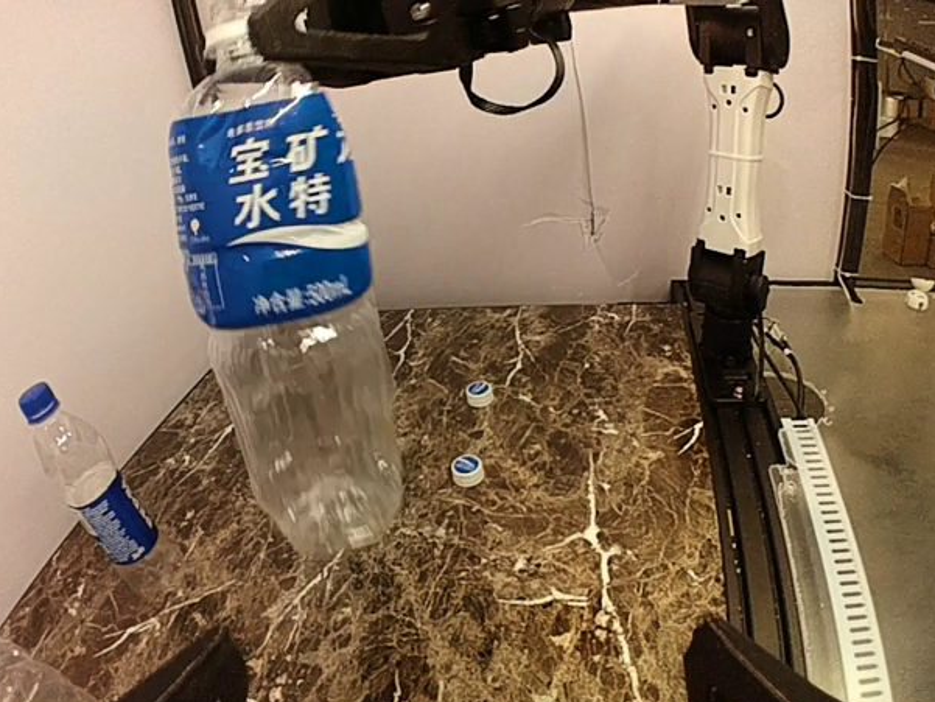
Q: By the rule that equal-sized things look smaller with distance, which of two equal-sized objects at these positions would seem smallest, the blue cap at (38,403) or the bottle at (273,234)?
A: the blue cap
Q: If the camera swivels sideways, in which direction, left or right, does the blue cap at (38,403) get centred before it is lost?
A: left
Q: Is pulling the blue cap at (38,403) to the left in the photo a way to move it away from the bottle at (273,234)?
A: yes
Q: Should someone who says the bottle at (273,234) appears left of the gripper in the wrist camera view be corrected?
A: no
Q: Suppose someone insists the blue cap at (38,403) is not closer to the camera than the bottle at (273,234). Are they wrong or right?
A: right
